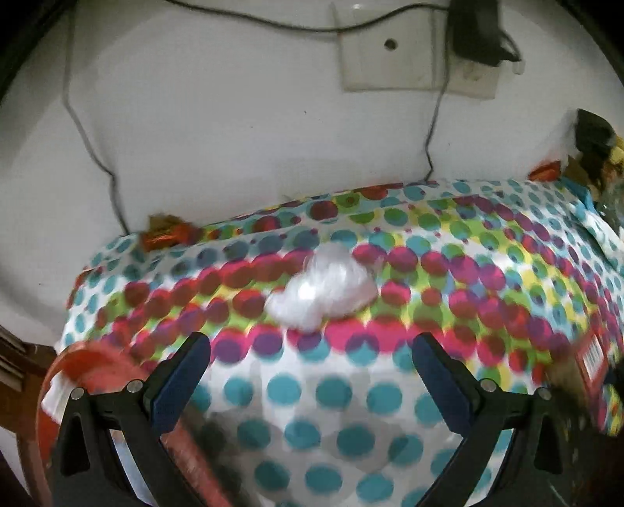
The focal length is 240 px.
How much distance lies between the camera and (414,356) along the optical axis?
0.327 ft

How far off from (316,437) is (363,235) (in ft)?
0.569

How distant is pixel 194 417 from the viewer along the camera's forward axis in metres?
0.142

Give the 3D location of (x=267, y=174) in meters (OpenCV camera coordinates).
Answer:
(-0.045, -0.092, 0.231)

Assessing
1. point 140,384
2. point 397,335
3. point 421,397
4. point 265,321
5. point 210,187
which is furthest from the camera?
point 210,187

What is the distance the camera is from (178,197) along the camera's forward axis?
0.765 ft

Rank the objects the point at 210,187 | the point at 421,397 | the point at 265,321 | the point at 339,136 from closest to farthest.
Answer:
the point at 421,397 → the point at 265,321 → the point at 339,136 → the point at 210,187

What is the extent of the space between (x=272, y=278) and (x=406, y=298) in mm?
113

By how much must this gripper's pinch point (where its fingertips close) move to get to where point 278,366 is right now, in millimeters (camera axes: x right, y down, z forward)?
(-23, 38, 31)

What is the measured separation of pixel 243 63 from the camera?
136 mm

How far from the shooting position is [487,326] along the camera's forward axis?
150mm

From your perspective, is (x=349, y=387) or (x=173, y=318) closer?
(x=349, y=387)

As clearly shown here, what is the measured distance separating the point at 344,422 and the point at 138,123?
30.2 centimetres

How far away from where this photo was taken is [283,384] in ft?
0.503

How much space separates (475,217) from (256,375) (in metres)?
0.261

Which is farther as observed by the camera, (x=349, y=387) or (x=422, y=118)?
(x=422, y=118)

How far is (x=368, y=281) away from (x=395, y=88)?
0.563 ft

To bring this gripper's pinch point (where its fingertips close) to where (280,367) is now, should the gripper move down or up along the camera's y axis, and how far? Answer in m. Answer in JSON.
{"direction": "down", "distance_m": 0.039}

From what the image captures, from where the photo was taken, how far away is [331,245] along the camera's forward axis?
0.166m

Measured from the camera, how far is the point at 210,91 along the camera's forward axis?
15.1cm

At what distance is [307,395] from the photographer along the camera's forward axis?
0.482 ft

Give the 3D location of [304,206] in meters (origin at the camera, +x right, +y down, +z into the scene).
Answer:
(-0.007, -0.061, 0.248)

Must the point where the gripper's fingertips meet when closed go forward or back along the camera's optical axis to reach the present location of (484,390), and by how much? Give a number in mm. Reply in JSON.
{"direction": "back", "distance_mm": 74}

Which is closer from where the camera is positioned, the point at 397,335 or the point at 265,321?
the point at 397,335

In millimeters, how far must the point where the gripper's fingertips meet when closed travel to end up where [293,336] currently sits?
48

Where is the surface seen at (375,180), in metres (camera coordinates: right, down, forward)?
(0.072, -0.094, 0.249)

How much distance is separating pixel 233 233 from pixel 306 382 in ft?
0.550
